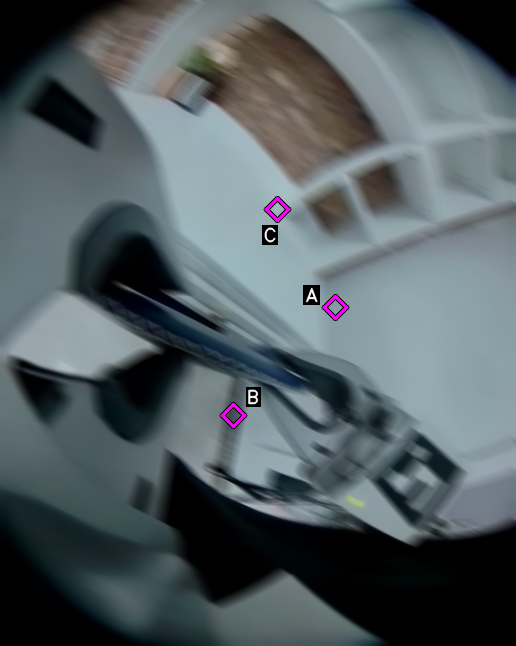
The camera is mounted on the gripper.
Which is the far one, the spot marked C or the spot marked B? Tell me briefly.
The spot marked B is deeper.
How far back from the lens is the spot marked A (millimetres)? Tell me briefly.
Its depth is about 853 mm.
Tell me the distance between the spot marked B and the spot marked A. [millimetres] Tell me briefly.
The distance is about 954 mm.
